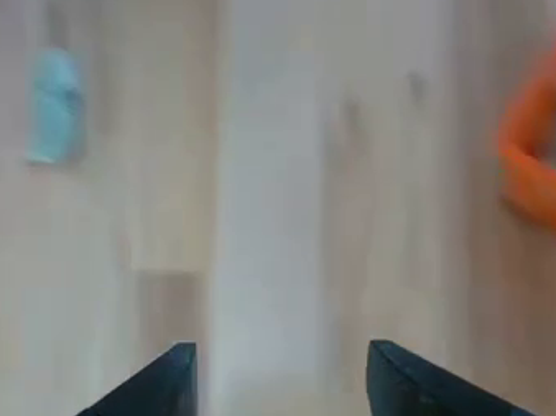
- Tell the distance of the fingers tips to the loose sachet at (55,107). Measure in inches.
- approximately 6.9 in
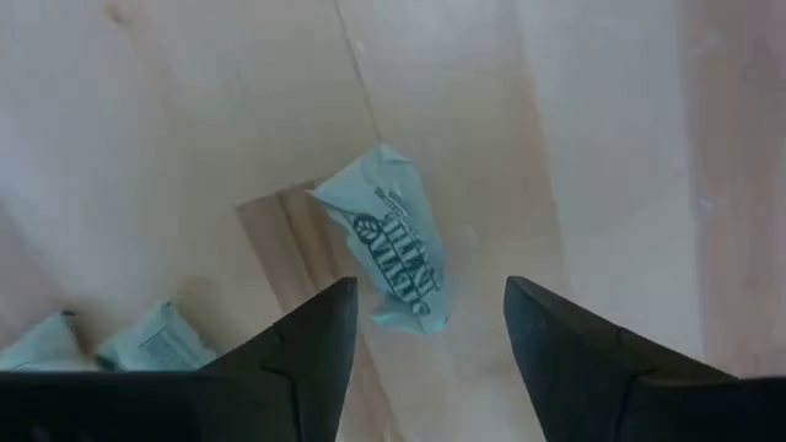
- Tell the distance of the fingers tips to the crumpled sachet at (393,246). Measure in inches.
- approximately 0.6 in
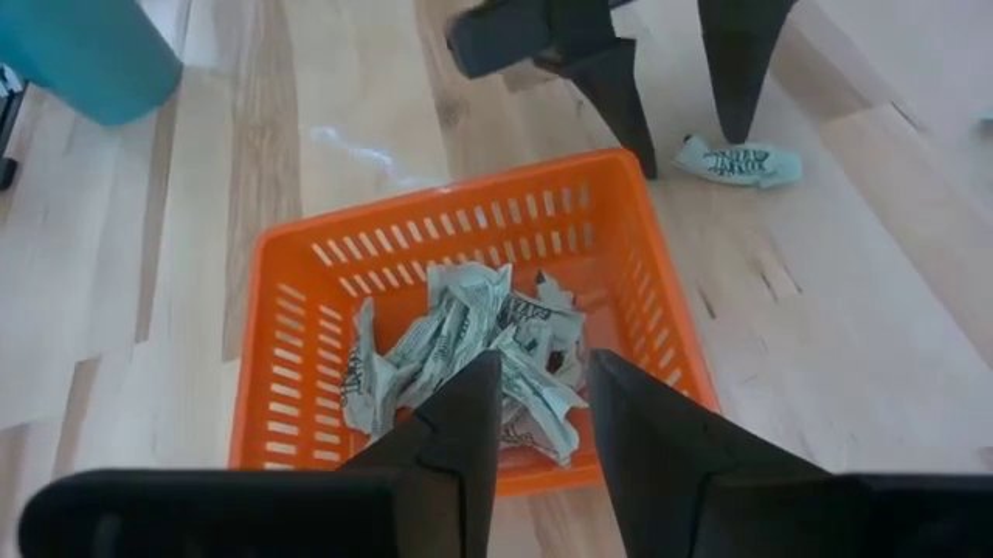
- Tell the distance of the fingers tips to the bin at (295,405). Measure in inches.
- approximately 4.9 in
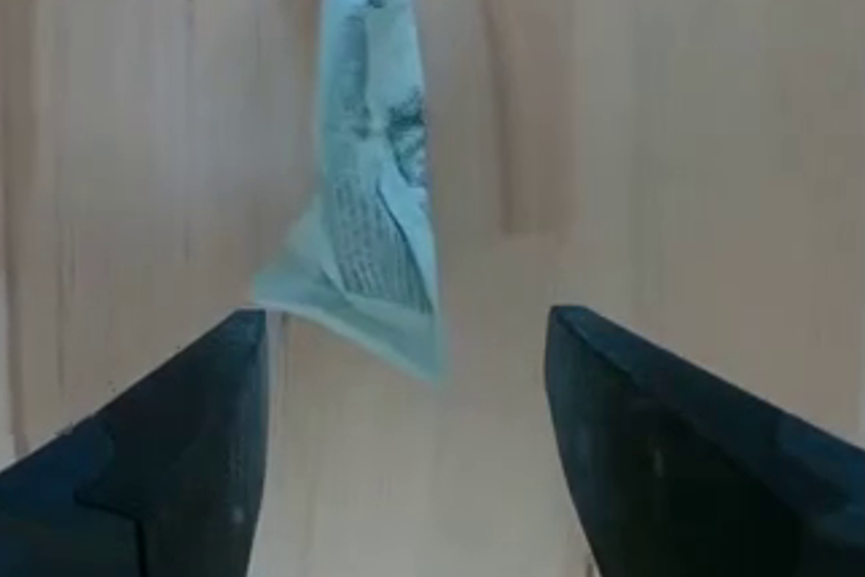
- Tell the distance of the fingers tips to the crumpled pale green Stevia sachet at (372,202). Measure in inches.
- approximately 0.8 in
